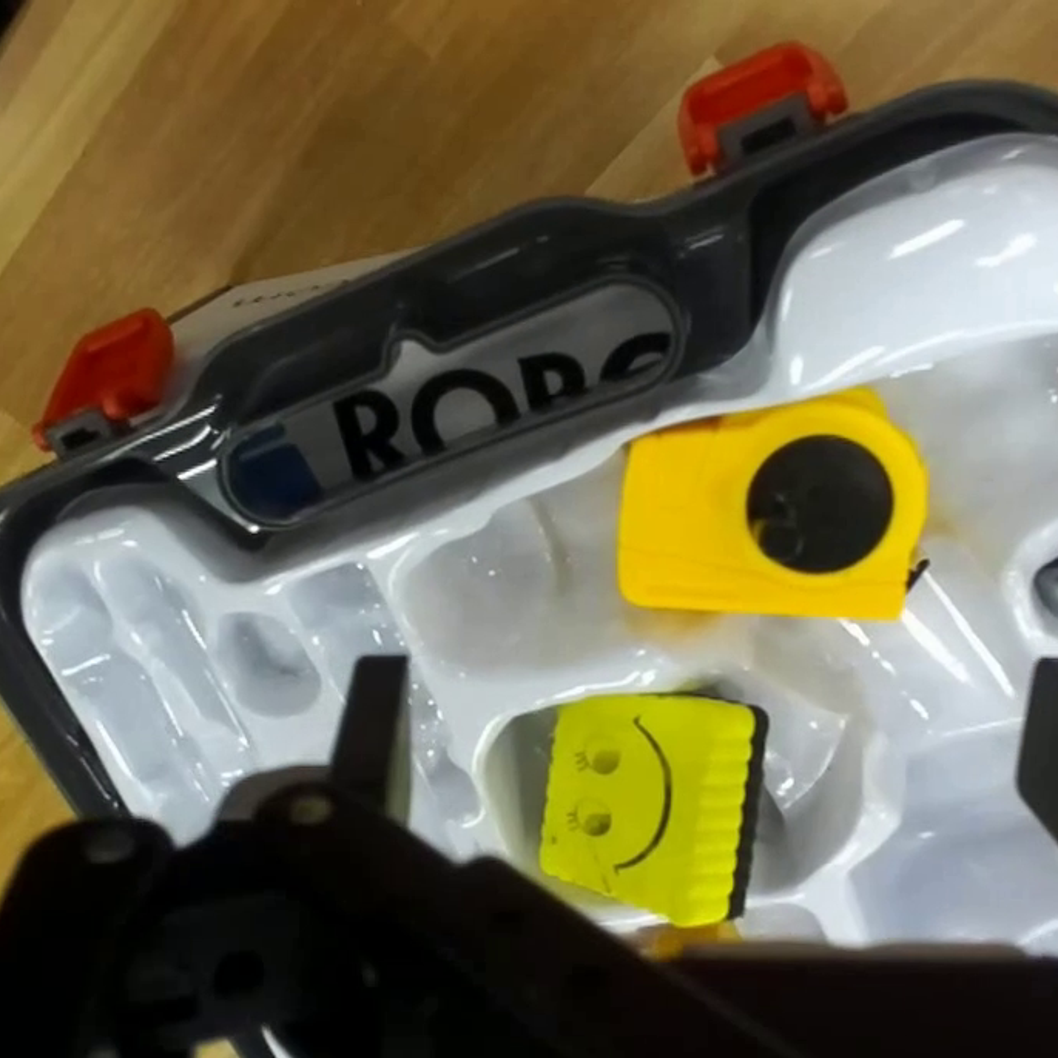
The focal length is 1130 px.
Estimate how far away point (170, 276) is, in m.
0.388
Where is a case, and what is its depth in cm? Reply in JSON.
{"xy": [958, 232], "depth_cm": 20.0}
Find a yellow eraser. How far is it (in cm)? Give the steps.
Location: (613, 801)
Endpoints: (647, 912), (657, 693)
Apparent span = √((657 − 647)² + (912 − 693)²) = 219 px
True span ≈ 4.9 cm
Depth = focal length × true span / apparent span = 1130 × 4.9 / 219 = 25.3 cm
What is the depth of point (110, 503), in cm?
26.5
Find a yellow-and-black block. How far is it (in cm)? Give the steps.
Location: (665, 523)
Endpoints: (620, 493), (929, 507)
Apparent span = √((929 − 620)² + (507 − 493)²) = 309 px
True span ≈ 6.3 cm
Depth = focal length × true span / apparent span = 1130 × 6.3 / 309 = 23.0 cm
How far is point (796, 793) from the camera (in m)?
0.273
